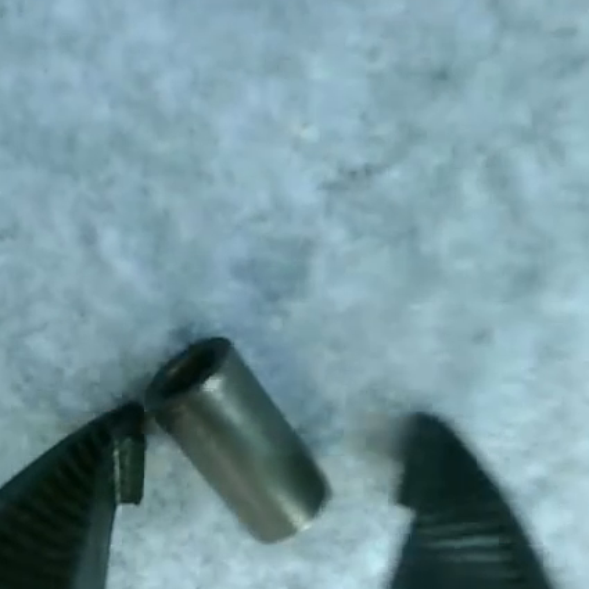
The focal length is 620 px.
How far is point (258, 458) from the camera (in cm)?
10.4
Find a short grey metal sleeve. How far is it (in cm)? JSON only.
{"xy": [230, 434], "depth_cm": 10.2}
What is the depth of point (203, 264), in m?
0.10
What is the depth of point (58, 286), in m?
0.11
